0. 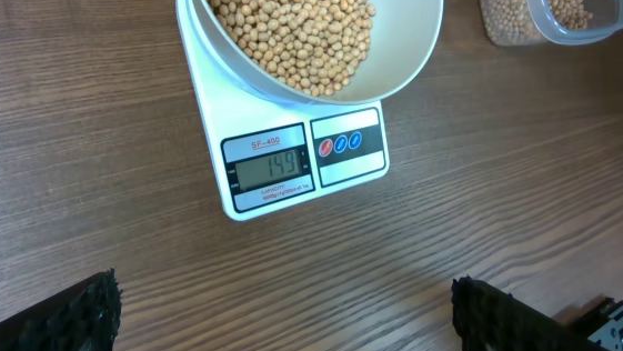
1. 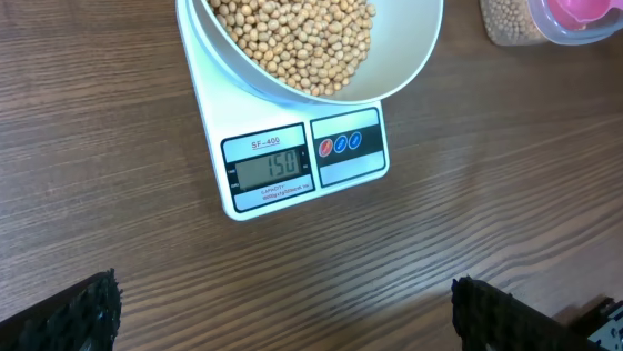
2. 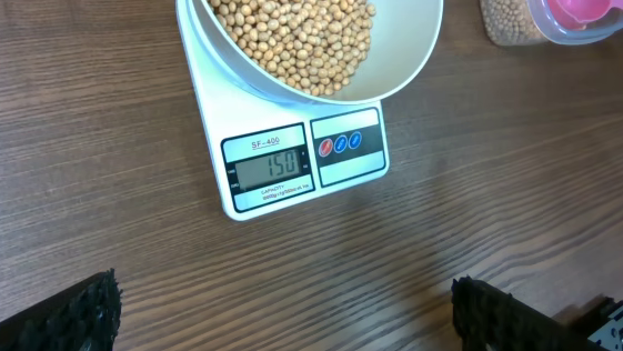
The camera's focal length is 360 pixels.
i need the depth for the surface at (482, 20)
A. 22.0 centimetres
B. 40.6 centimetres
B
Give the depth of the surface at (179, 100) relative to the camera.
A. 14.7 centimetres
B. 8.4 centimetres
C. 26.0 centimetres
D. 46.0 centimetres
C
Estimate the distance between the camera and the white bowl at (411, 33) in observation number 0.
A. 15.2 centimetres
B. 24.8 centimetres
B
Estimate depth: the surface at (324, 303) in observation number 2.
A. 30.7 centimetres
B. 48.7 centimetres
A
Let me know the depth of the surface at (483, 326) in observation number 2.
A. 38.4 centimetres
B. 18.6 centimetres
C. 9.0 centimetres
C
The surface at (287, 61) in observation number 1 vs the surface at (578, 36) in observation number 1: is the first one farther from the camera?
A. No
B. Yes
A
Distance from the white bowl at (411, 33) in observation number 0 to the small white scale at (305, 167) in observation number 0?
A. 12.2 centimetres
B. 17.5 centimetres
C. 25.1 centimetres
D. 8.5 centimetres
A
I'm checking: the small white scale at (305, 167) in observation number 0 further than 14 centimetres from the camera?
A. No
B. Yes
B
